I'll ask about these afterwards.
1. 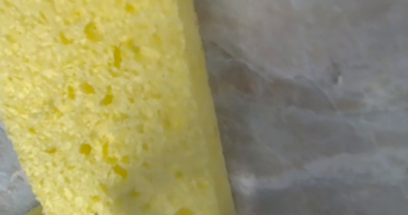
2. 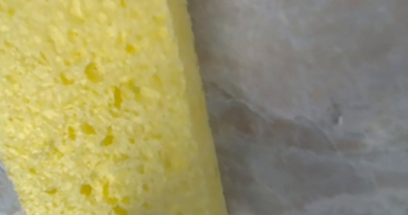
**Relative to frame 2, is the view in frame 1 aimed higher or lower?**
lower

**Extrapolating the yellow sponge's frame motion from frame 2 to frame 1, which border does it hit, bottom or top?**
top

